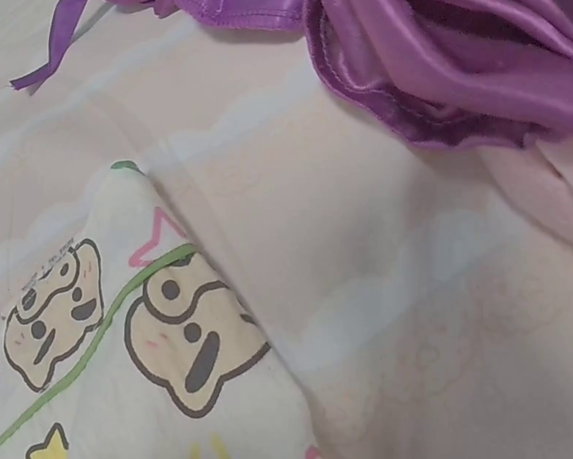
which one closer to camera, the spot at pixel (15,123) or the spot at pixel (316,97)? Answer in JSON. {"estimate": "spot at pixel (316,97)"}
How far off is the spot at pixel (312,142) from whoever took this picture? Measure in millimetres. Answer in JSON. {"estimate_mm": 109}
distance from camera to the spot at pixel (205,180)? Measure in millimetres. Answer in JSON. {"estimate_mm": 113}
